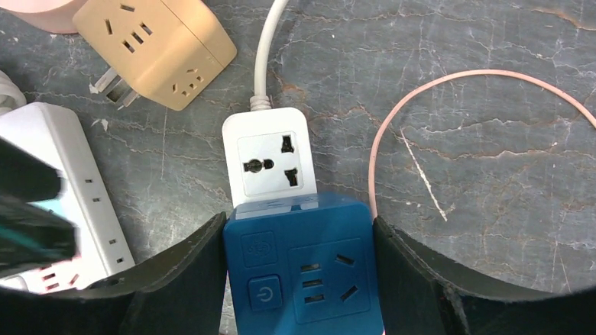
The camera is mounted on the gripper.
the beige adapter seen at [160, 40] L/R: left
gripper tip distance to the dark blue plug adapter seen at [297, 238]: 2.3 cm
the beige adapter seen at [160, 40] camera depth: 16.6 cm
